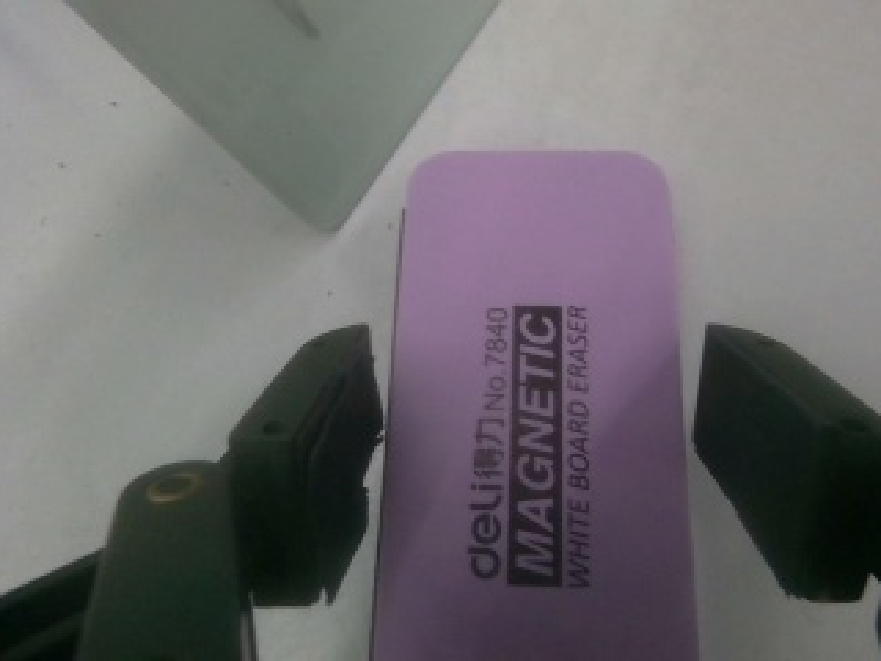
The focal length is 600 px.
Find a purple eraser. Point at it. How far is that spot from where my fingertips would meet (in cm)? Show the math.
Where the fingertips would meet: pixel (530, 370), depth ≈ 11.4 cm
Purple eraser: pixel (538, 571), depth ≈ 8.0 cm
Ahead = object depth - fingertip depth = 8.0 - 11.4 = -3.4 cm
Right of the fingertips ≈ -0.2 cm
Down from the fingertips ≈ 2.5 cm
Distance = √(ahead² + right² + down²) = √((-3.4)² + (-0.2)² + 2.5²) = 4.2 cm
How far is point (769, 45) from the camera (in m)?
0.153
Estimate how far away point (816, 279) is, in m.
0.135
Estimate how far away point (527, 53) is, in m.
0.156
